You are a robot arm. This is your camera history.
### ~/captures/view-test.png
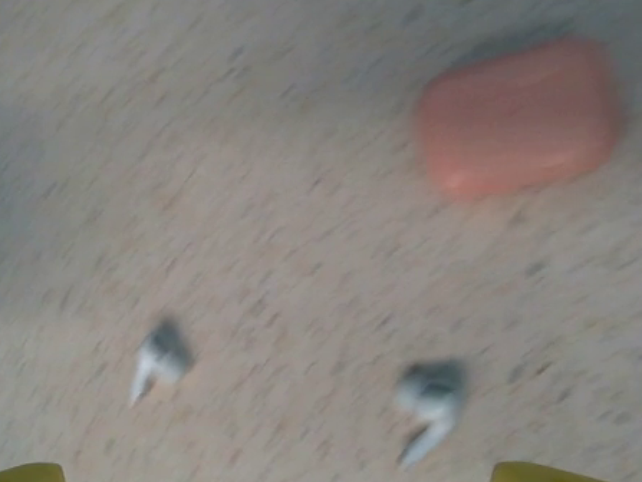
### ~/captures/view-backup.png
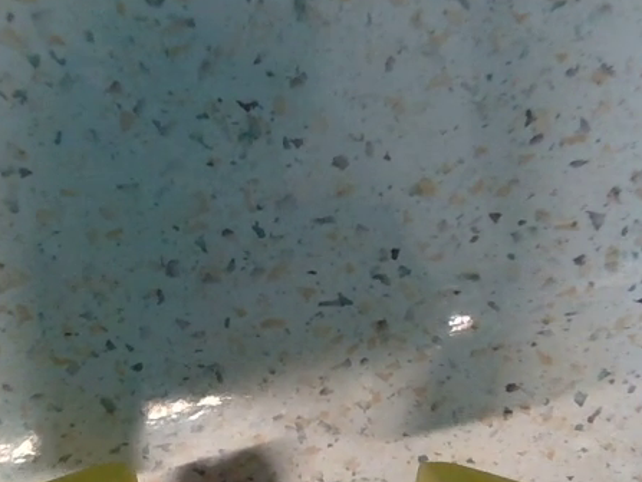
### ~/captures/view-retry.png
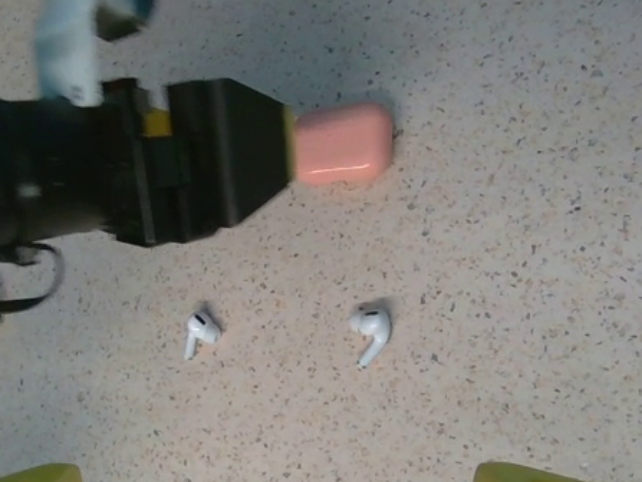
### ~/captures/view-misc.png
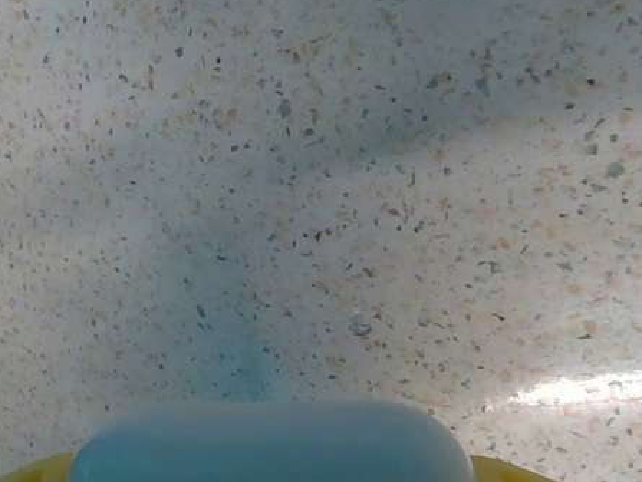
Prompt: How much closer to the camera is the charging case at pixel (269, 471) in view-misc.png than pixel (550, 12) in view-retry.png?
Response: 249 mm

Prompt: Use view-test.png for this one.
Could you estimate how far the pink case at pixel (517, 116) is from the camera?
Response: 186 mm

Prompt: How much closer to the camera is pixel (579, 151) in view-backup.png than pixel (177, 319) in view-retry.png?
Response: 276 mm

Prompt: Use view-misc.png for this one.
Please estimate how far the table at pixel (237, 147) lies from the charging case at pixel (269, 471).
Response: 126 mm

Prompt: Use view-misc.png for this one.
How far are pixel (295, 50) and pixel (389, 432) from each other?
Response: 116 mm

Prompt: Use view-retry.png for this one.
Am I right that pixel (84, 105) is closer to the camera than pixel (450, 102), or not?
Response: Yes

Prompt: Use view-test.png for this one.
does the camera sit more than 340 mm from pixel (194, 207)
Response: No

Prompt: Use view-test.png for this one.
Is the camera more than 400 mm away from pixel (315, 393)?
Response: No

